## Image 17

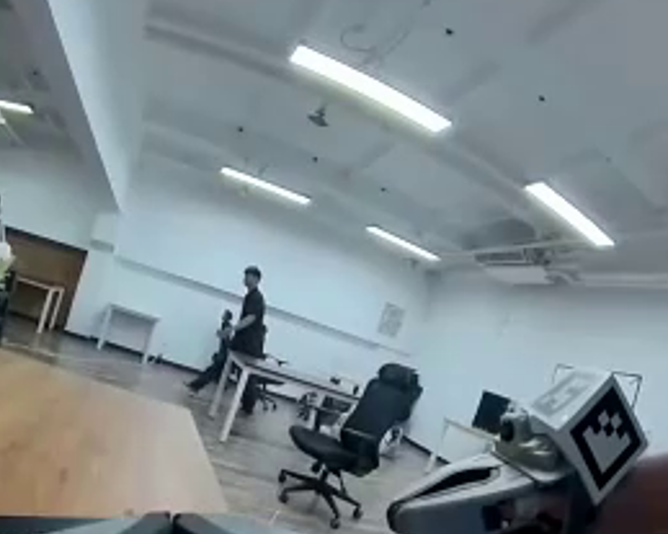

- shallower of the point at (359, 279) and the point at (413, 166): the point at (413, 166)
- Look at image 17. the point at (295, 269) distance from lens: 6.21m
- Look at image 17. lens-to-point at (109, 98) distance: 2.87m
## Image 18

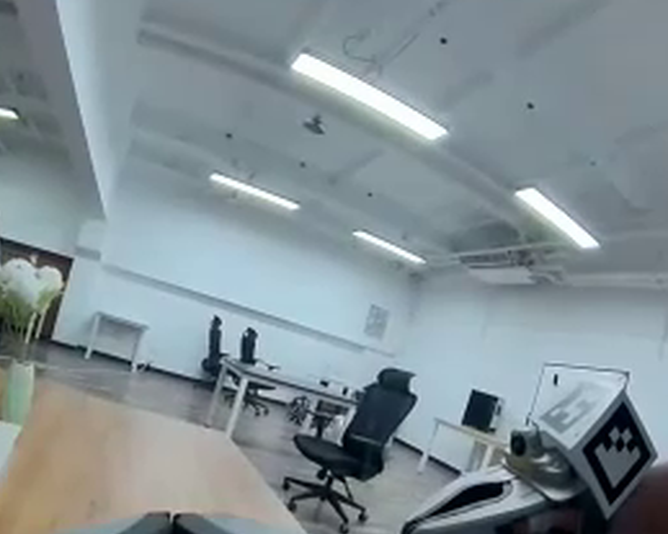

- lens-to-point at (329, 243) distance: 6.60m
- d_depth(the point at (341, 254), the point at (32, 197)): 2.31m
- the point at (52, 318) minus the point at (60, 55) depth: 2.92m
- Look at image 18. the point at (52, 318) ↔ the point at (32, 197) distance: 1.84m
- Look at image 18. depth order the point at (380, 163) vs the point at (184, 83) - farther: the point at (380, 163)
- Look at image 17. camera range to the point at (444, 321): 6.91m
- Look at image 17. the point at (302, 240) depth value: 6.31m
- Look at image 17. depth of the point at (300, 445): 2.54m
